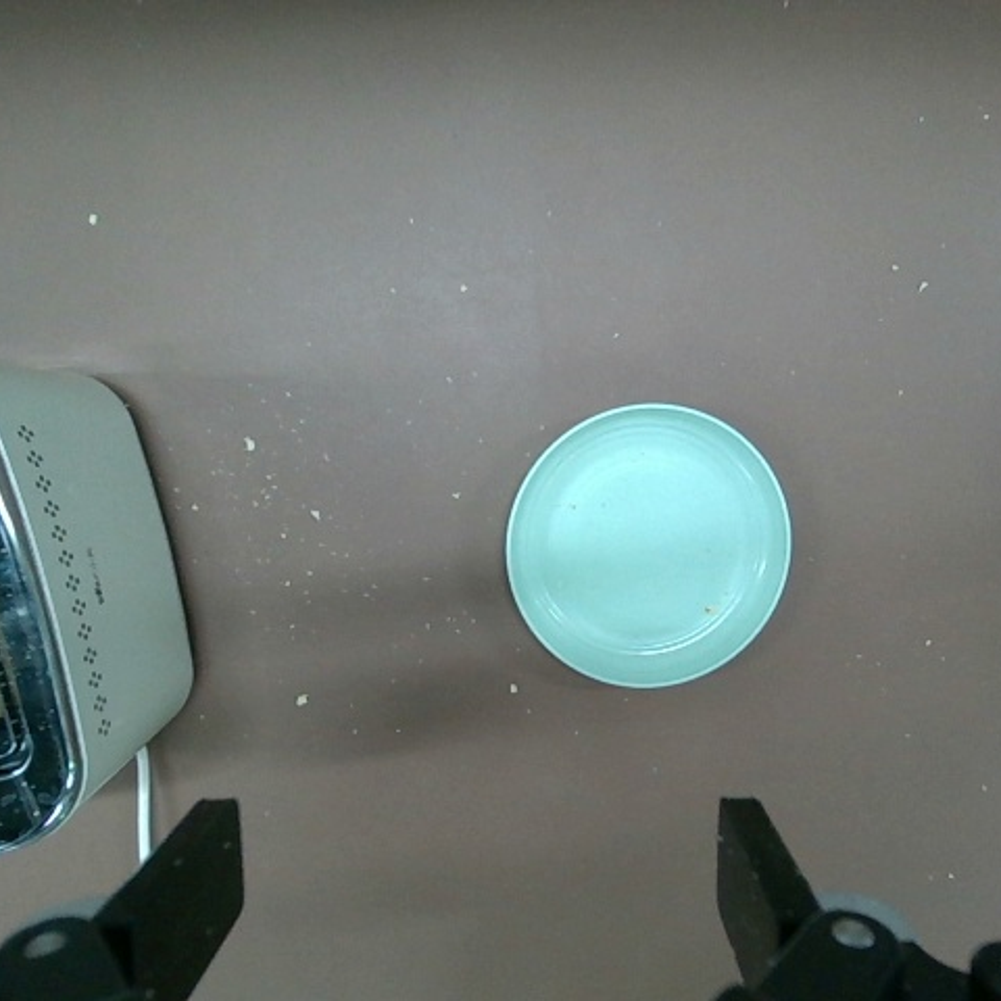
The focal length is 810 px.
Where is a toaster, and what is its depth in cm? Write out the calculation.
Position in the image: (23, 457)
Endpoints: (26, 370), (26, 843)
Apparent size = 843 - 370 = 473 px
Actual size ≈ 24.6 cm
Distance = focal length · actual size / apparent size = 810 · 24.6 / 473 = 42.1 cm
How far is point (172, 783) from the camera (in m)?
0.578
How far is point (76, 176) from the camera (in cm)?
52.5
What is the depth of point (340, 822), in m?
0.591
